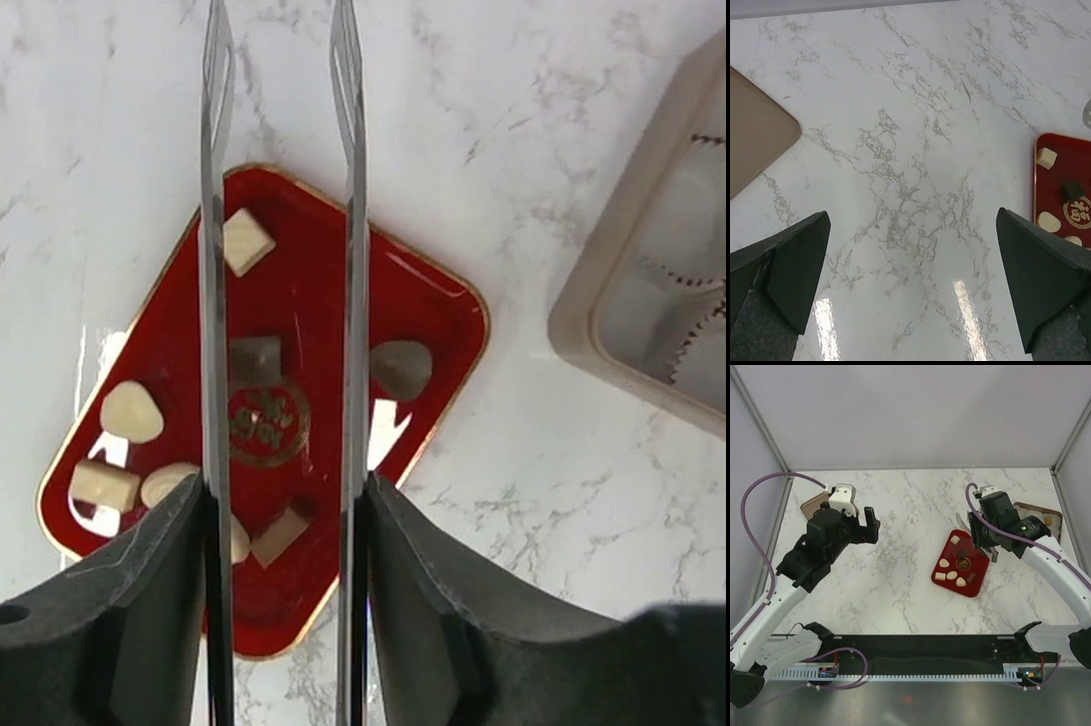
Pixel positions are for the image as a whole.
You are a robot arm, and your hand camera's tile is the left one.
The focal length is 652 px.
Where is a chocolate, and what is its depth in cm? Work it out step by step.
Position in the image: (132, 411)
Endpoints: (111, 389), (147, 442)
Span in pixels = √((147 − 111)² + (442 − 389)²) = 64 px
Physical span ≈ 3.5 cm
Depth = focal length × physical span ÷ span in pixels = 652 × 3.5 ÷ 64 = 35.7 cm
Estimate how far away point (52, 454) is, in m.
0.376
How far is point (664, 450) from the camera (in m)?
0.357
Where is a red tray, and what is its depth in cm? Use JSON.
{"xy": [296, 283], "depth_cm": 35.8}
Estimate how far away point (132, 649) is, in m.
0.077
